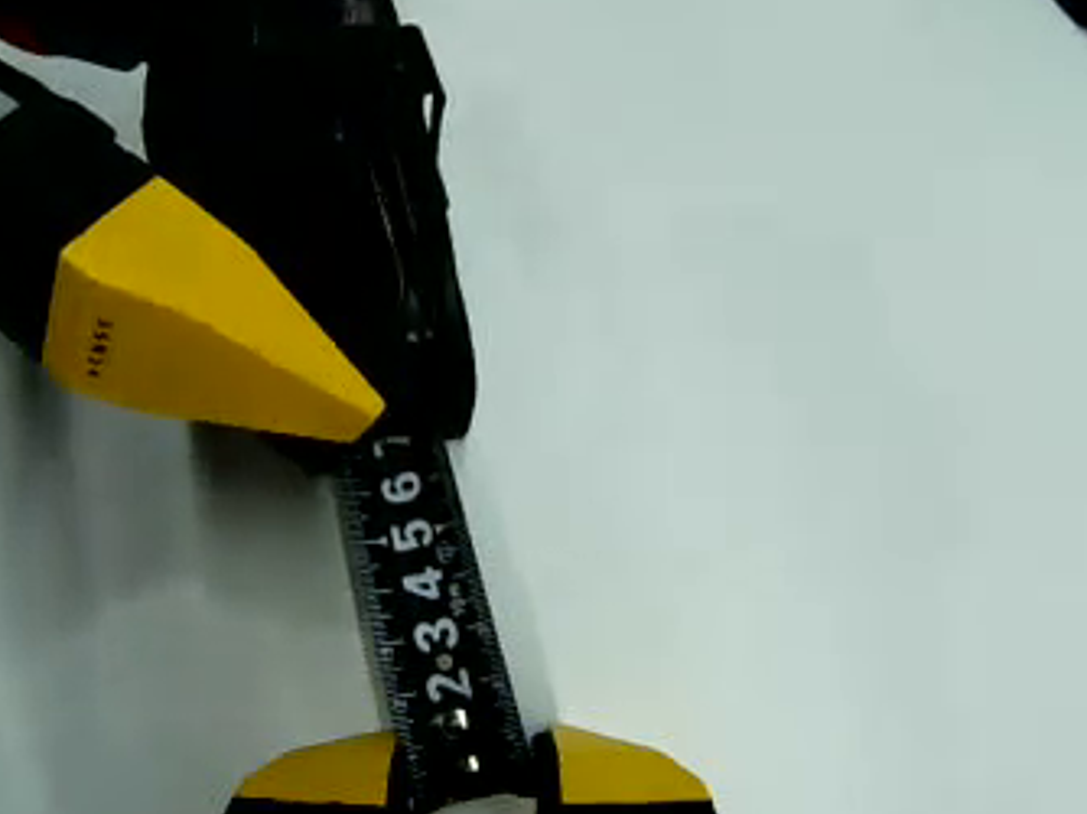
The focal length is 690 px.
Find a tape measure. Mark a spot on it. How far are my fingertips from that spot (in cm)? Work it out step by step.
Where the fingertips would meet: at (491, 707), depth ~ 12.5 cm
Tape measure: at (440, 669), depth ~ 11.0 cm
Forward = object depth - fingertip depth = 11.0 - 12.5 = -1.5 cm
Right of the fingertips ~ -0.9 cm
Down from the fingertips ~ -1.5 cm
Distance = sqrt(forward**2 + right**2 + down**2) = sqrt((-1.5)**2 + (-0.9)**2 + (-1.5)**2) = 2.3 cm
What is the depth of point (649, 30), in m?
0.193
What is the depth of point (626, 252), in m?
0.162
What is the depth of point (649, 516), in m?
0.139
